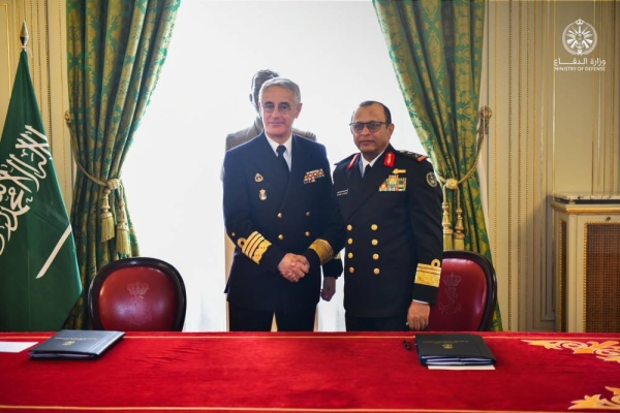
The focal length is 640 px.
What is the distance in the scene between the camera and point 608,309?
3447 millimetres

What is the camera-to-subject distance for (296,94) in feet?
7.94

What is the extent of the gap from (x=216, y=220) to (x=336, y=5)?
4.70ft

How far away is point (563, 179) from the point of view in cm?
370

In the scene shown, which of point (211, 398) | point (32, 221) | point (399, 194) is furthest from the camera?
point (32, 221)

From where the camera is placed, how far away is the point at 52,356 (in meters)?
1.68

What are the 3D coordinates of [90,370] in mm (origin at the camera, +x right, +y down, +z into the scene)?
(-551, 411, 1599)

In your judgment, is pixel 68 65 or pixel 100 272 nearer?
pixel 100 272

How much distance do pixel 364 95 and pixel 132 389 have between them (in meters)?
2.61

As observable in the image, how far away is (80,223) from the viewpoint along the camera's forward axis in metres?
3.67

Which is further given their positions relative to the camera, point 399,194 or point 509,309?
point 509,309

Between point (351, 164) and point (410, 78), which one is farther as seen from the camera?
point (410, 78)

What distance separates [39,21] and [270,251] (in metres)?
2.33

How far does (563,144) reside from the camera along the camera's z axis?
12.1 feet

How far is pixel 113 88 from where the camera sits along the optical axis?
12.0 ft

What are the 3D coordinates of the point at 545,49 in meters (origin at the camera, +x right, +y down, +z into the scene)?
(1.35, -0.91, 3.67)

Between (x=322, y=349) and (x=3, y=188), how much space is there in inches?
89.8

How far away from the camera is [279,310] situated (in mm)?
2471

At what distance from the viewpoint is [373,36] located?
372cm

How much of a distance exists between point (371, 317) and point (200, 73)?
2.05 m

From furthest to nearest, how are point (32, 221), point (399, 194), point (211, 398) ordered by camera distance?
point (32, 221), point (399, 194), point (211, 398)

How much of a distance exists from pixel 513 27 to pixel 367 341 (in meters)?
2.53

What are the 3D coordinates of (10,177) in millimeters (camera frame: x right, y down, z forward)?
(-1547, -152, 3291)
